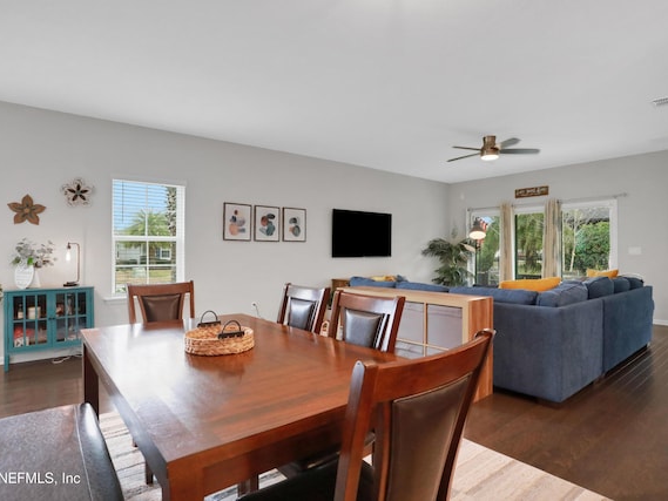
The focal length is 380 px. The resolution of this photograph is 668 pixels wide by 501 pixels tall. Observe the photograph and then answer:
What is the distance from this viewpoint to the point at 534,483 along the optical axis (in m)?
1.94

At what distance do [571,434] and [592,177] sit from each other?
546 cm

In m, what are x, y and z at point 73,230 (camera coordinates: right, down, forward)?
(-2.83, -0.22, 4.11)

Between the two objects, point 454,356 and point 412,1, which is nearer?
point 454,356

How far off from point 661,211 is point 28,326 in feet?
27.2

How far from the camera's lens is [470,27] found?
2615 millimetres

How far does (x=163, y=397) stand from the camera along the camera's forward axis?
104 cm

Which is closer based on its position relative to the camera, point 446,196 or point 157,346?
point 157,346

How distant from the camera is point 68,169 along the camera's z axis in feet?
13.4

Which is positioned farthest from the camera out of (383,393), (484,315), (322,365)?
(484,315)

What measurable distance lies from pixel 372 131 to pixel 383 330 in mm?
3700

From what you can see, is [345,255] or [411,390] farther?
[345,255]

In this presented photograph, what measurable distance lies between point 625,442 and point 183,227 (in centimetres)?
465

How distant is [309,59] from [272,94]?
2.47 feet

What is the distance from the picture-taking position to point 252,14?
2.47 m

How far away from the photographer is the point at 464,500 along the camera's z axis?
70.9 inches

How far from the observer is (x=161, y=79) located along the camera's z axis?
10.9ft

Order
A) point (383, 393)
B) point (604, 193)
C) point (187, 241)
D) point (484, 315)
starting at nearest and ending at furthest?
point (383, 393)
point (484, 315)
point (187, 241)
point (604, 193)

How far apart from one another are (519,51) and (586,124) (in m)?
2.29

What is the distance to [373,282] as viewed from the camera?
160 inches

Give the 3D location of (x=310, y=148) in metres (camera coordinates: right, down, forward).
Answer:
(-0.35, -1.49, 5.62)

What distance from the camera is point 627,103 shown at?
12.9 feet

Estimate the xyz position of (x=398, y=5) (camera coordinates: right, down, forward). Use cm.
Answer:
(40, -151, 238)
